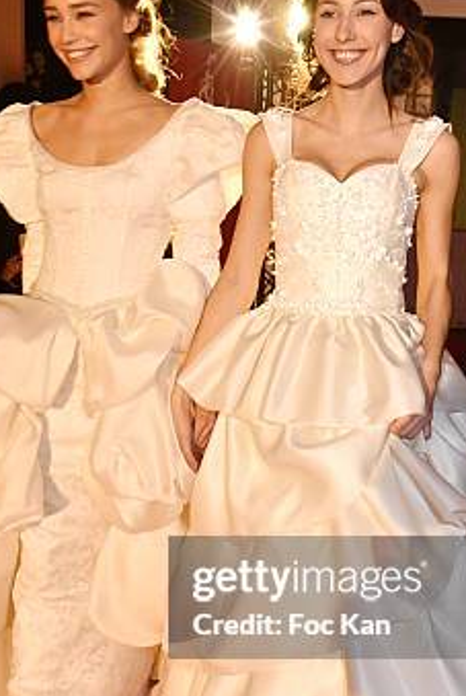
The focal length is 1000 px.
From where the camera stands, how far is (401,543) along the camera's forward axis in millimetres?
1897

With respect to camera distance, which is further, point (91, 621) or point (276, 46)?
point (276, 46)

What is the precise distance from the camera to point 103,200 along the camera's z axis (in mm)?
2267

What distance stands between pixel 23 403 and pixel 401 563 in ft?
2.97

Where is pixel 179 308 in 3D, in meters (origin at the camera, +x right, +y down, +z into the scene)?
(-0.12, -0.09, 2.26)

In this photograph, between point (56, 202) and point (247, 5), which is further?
point (247, 5)

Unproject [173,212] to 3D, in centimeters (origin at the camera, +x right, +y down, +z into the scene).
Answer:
(-14, -31, 231)

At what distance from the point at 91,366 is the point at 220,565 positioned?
54 cm

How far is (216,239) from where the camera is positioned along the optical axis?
2.36m

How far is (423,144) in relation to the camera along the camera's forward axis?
2.14 m

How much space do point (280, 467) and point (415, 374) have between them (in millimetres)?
328

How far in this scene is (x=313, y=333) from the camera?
2095 mm

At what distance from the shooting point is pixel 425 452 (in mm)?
2105

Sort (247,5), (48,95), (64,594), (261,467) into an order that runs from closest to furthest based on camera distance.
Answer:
(261,467), (64,594), (48,95), (247,5)

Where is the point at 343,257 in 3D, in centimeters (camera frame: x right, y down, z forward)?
(24, -19, 215)

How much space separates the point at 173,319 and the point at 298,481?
1.68 ft

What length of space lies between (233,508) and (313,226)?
0.63m

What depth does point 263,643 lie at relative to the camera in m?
1.89

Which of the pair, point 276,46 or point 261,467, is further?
point 276,46

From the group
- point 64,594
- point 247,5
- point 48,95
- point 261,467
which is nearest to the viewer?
point 261,467

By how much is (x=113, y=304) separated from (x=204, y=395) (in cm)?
36

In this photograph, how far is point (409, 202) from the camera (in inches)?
85.2

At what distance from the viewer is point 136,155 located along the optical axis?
227 centimetres
